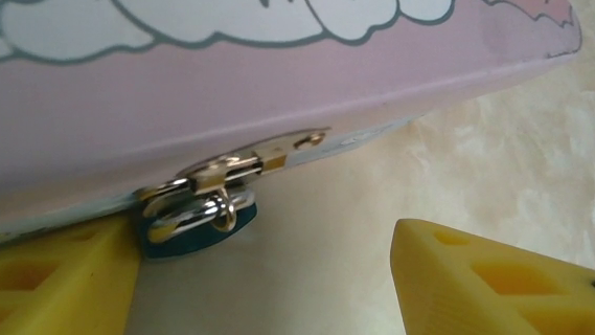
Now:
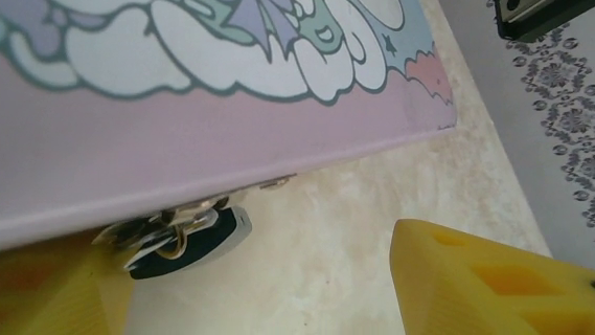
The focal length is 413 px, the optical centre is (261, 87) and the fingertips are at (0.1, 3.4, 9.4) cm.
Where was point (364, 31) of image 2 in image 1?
out of view
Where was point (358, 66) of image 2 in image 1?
out of view
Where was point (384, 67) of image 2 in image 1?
out of view
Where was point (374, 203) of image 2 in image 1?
[507, 158]
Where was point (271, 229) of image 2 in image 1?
[371, 194]
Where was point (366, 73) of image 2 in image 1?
[418, 3]
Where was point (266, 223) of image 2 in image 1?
[364, 188]
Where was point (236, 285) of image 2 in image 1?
[335, 254]
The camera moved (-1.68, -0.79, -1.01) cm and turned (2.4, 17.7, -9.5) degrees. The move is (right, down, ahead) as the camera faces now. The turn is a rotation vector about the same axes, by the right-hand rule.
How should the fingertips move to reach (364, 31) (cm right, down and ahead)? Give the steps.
In image 1: out of view, so can't triangulate
Depth by eye ≈ 8.3 cm
Right of the camera = (x − centre x) × depth ÷ focal length = (364 − 261) × 8.3 ÷ 413 = 2.1 cm
Down from the camera = (y − centre y) × depth ÷ focal length = (31 − 87) × 8.3 ÷ 413 = -1.1 cm
Offset = (right, down, depth) − fingertips = (2.1, -1.1, 8.3) − (0.1, 3.4, 9.4) = (2.0, -4.5, -1.1) cm
If I closed now, would that point be between the fingertips? no
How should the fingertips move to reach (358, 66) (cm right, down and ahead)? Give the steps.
In image 1: out of view, so can't triangulate
Depth by eye ≈ 7.5 cm
Right of the camera = (x − centre x) × depth ÷ focal length = (358 − 261) × 7.5 ÷ 413 = 1.8 cm
Down from the camera = (y − centre y) × depth ÷ focal length = (66 − 87) × 7.5 ÷ 413 = -0.4 cm
Offset = (right, down, depth) − fingertips = (1.8, -0.4, 7.5) − (0.1, 3.4, 9.4) = (1.7, -3.8, -1.9) cm
If I closed now, would that point be between the fingertips? no
